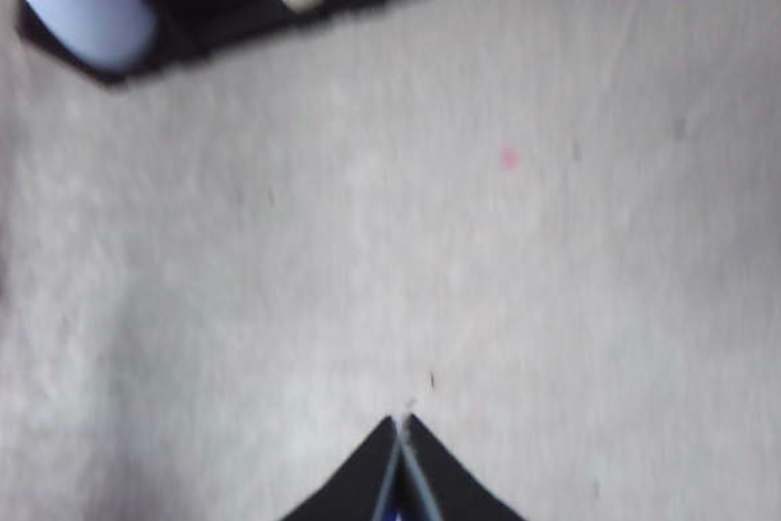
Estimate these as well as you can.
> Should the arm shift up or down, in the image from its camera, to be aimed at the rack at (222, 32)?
Up.
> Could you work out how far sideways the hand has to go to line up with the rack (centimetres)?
Left 12.3cm.
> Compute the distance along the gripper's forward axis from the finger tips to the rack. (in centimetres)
33.8cm.
